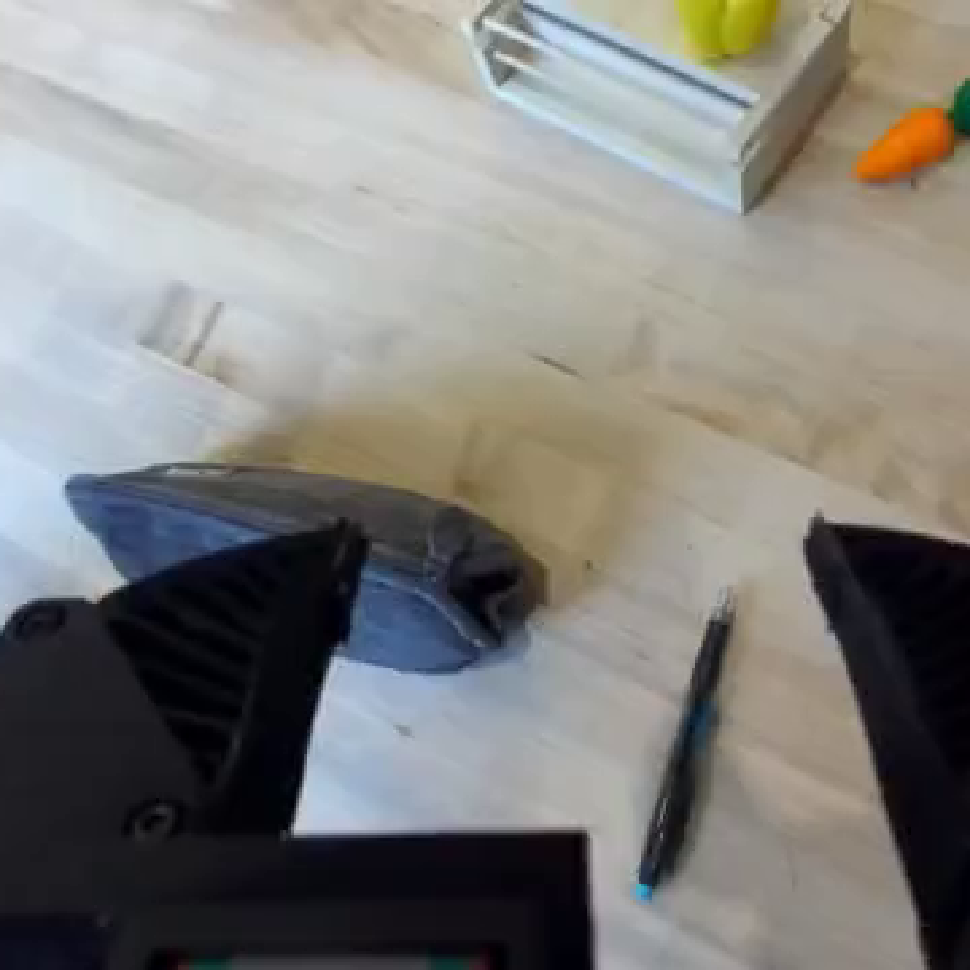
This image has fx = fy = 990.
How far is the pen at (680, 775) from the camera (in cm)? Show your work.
True size ~ 14.9 cm
Edge pixels: (651, 895), (727, 592)
Size in the image = sqrt((727 - 651)**2 + (895 - 592)**2) = 312 px
Distance from the camera = focal length * true size / size in the image = 990 * 14.9 / 312 = 47.3 cm
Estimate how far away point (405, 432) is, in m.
0.561
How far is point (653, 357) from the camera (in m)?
0.554
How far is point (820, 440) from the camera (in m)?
0.524
